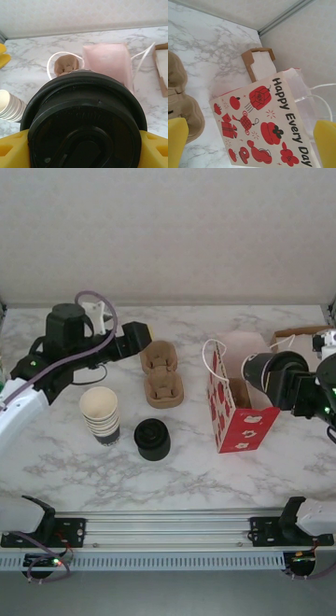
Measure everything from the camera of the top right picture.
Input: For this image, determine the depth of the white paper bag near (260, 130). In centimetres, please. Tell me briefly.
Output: Roughly 32.2 centimeters from the viewpoint.
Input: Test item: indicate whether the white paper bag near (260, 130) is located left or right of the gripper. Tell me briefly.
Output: Right, judging by the image.
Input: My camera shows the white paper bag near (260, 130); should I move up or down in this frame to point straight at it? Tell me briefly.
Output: Down in the wrist-cam view.
